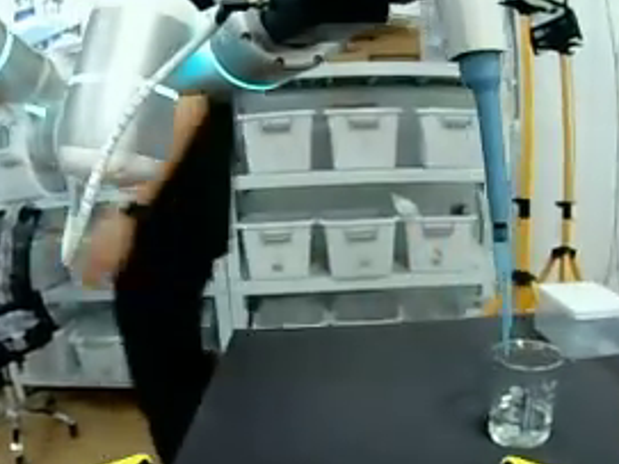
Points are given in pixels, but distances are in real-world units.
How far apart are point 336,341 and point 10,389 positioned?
1748 millimetres

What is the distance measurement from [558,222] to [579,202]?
177mm

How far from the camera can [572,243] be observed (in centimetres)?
228.4

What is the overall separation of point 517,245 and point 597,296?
1.25m

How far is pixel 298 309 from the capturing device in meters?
2.12

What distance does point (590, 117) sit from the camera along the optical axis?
221.7 cm

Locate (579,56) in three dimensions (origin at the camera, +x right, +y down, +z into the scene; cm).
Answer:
(141.6, -99.2, 218.2)

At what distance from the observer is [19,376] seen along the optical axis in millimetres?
2004

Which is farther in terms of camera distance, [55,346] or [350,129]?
[55,346]

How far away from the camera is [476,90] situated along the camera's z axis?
20.6 centimetres

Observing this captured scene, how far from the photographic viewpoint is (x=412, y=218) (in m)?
1.83

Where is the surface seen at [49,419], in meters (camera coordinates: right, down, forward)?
(-1.181, 0.796, 1.813)

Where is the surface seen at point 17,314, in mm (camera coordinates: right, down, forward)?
(-1100, 273, 1552)

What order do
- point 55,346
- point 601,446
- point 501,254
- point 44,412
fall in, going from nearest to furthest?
point 501,254 < point 601,446 < point 44,412 < point 55,346

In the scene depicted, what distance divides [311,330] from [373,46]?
1.58 meters

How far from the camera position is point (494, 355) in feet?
1.25

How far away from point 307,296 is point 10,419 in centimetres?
141.3

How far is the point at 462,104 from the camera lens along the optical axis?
7.211 ft

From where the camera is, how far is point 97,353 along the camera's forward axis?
6.258 feet

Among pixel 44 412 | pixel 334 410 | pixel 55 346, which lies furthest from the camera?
pixel 55 346

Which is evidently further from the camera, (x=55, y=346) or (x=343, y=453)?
(x=55, y=346)

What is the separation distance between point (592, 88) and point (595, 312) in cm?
223.4

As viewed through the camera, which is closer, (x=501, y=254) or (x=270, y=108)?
(x=501, y=254)
